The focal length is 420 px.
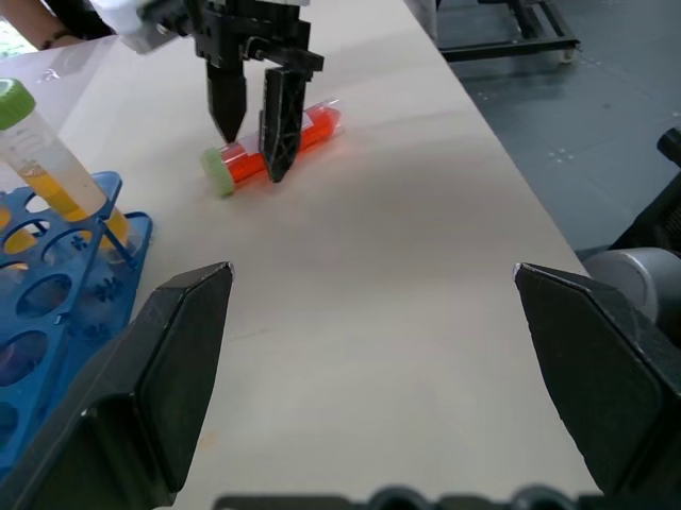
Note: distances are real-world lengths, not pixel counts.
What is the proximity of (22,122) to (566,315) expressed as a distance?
0.242 m

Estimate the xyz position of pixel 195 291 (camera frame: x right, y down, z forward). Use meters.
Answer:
(-0.026, 0.006, 0.078)

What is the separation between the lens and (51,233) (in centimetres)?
24.2

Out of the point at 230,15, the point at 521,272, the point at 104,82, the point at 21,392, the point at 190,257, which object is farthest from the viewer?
the point at 104,82

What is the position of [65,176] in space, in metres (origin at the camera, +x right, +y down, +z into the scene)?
(-0.146, -0.043, 0.226)

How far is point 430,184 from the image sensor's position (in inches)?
10.94

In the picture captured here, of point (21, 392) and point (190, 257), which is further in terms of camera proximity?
point (190, 257)

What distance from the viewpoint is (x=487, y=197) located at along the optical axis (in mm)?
261

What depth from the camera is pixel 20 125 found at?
20.3 cm

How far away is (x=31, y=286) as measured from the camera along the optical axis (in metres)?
0.215

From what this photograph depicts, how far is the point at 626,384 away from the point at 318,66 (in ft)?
0.791

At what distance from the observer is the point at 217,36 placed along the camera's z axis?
23.5 cm

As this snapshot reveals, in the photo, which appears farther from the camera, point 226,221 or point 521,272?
point 226,221

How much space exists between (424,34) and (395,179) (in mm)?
236

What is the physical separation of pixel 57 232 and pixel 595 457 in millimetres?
270

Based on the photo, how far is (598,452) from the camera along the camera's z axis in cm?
7.1

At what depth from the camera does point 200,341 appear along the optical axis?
7.9 centimetres

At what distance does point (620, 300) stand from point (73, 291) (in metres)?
0.222

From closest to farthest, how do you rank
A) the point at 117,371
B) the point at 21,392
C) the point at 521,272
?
the point at 117,371, the point at 521,272, the point at 21,392

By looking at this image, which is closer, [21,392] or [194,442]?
[194,442]

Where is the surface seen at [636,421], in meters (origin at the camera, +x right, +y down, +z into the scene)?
(0.045, 0.025, 0.062)

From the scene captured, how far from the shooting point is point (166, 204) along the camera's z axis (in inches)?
12.57

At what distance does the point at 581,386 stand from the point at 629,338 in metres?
0.015
